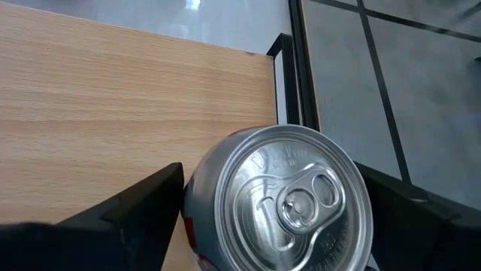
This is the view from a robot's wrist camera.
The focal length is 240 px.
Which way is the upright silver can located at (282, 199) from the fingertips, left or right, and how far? Relative to the jaws, the side-to-side position of the upright silver can located at (282, 199) is 0.3cm to the right.
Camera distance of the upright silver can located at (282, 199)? The image puts the upright silver can located at (282, 199) at a depth of 7.8cm.
